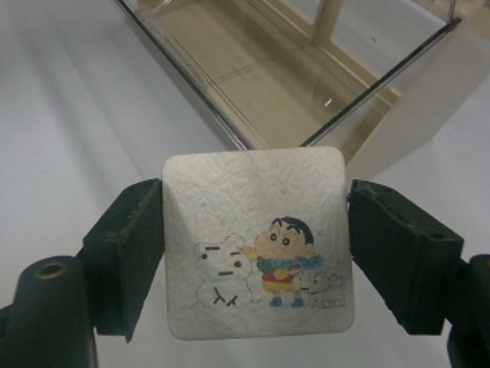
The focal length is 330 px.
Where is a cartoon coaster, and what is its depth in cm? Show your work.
Position in the image: (258, 264)
Edge pixels: (252, 152), (262, 334)
Size in pixels = sqrt((262 - 252)^2 + (334 - 152)^2) = 182 px
True size ≈ 4.6 cm
Distance = focal length * true size / size in pixels = 330 * 4.6 / 182 = 8.3 cm
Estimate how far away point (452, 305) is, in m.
0.064
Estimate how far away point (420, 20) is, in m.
0.332
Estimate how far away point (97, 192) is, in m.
0.219
